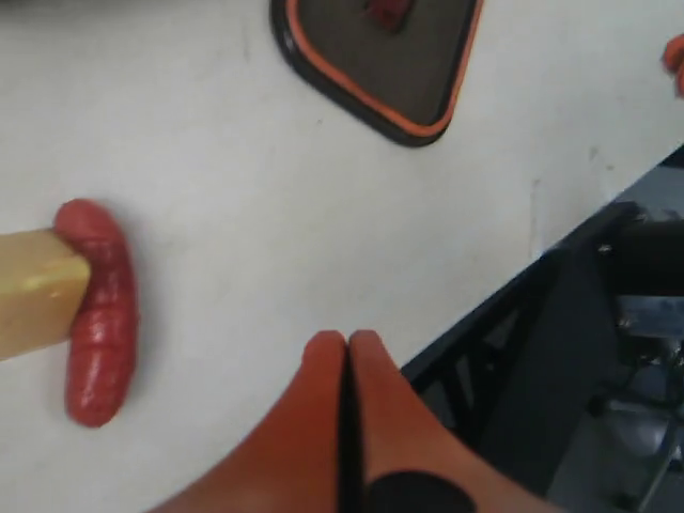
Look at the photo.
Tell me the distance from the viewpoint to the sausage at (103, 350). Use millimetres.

221 mm

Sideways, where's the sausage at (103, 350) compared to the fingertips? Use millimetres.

101 mm left

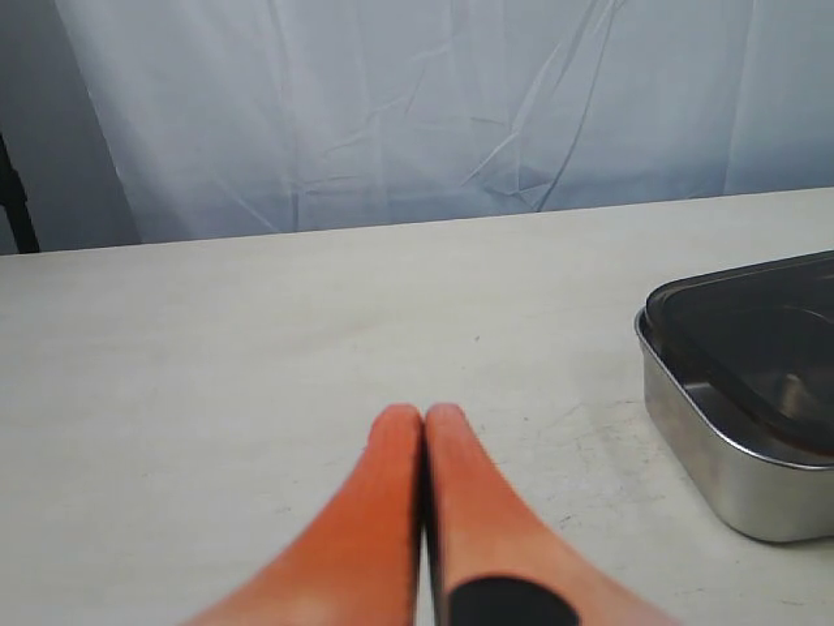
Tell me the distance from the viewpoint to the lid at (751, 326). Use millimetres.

365 mm

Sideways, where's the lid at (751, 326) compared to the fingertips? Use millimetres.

187 mm right

